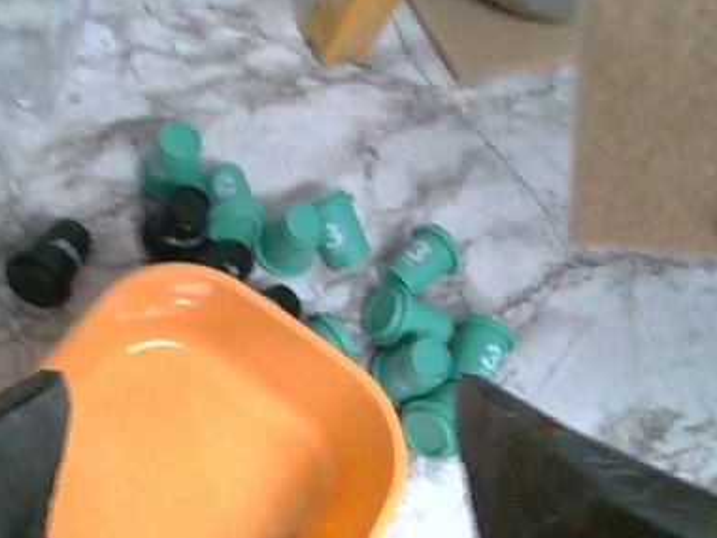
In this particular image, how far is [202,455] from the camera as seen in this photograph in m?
0.371

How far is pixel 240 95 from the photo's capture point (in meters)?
0.489

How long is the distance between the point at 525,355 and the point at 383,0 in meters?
0.247

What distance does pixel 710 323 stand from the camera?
573 mm

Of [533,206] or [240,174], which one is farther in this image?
[533,206]

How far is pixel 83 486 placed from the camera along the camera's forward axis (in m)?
0.340

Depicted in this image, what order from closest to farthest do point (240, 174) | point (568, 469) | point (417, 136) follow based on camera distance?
1. point (568, 469)
2. point (240, 174)
3. point (417, 136)

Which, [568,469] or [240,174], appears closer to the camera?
[568,469]

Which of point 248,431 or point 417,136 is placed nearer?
point 248,431

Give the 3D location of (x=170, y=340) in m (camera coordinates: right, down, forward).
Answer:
(-0.101, 0.038, 0.386)

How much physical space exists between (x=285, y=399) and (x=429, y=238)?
0.137 metres

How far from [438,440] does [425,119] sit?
0.246 meters

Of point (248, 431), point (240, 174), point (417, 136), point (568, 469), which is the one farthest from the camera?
point (417, 136)

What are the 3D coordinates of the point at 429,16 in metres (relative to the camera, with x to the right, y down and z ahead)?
(0.053, -0.195, 0.589)

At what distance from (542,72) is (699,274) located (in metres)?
0.199

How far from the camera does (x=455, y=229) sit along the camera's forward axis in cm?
51.2

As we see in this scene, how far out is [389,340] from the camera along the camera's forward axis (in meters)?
0.427

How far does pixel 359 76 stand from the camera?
54.1 cm

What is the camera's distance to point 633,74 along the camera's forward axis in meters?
0.335

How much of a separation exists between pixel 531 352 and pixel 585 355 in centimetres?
4.3

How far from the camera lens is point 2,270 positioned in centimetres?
36.9

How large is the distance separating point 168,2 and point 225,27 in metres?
0.042

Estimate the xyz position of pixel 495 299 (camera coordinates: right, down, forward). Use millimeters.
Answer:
(88, 20, 499)
